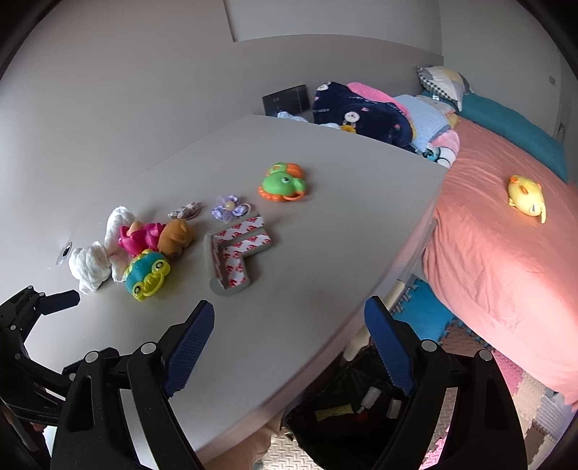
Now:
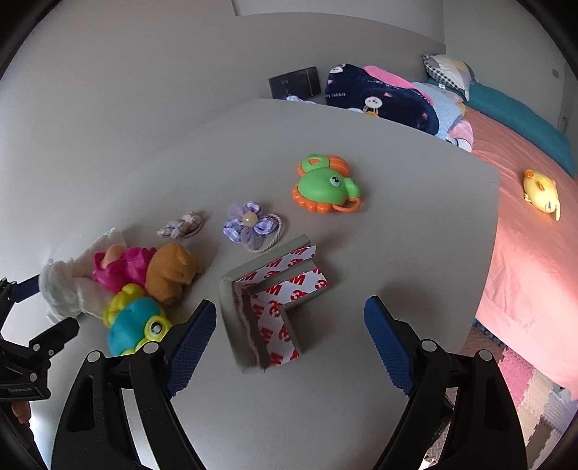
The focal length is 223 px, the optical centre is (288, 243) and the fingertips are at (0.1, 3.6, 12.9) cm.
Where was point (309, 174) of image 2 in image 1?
[270, 176]
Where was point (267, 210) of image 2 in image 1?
[243, 201]
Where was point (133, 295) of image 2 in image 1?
[148, 253]
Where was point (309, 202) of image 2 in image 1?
[267, 194]
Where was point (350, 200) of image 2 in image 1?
[297, 193]
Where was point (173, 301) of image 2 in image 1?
[175, 256]
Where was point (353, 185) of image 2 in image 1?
[299, 183]
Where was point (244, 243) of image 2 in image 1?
[225, 220]
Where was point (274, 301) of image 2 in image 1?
[237, 251]
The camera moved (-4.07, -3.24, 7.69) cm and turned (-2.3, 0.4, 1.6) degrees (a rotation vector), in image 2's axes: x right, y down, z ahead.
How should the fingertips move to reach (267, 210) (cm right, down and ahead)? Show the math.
Match in image 1: (243, 201)
Lens distortion: too large to triangulate
Depth by eye ~ 18.5 cm
Right of the camera = (x - centre x) * depth / focal length = (267 - 288) * 18.5 / 223 = -1.7 cm
Down from the camera = (y - centre y) * depth / focal length = (210 - 243) * 18.5 / 223 = -2.7 cm
Offset = (right, down, depth) - fingertips = (-1.7, -2.7, 18.5) - (0.1, 3.6, 12.9) = (-1.8, -6.3, 5.6) cm
Would closing now pinch that exact spot? no
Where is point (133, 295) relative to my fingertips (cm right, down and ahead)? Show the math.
Match in image 1: (148, 253)
Lens distortion: too large to triangulate
Depth by eye ~ 13.4 cm
Right of the camera ~ -11.7 cm
Down from the camera ~ 3.9 cm
Offset = (right, down, depth) - fingertips = (-11.7, 3.9, 13.4) - (0.1, 3.6, 12.9) = (-11.8, 0.3, 0.5) cm
Would closing now pinch that exact spot? no
